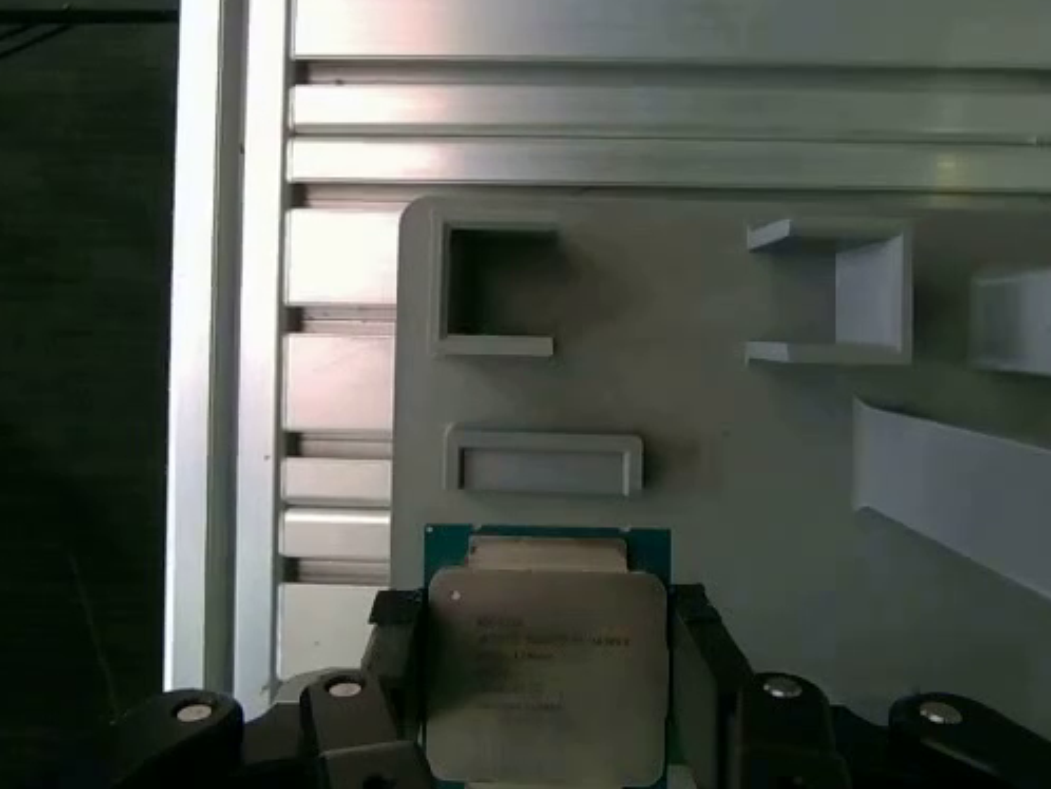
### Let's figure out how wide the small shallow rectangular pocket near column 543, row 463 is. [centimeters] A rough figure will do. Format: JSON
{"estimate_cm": 2}

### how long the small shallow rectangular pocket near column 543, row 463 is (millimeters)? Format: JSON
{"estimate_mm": 58}

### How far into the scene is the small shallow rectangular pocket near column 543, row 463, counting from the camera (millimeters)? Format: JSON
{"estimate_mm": 249}

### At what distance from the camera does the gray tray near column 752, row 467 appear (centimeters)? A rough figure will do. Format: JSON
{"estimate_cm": 26}

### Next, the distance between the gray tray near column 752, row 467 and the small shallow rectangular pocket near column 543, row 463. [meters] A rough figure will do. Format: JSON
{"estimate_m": 0.06}

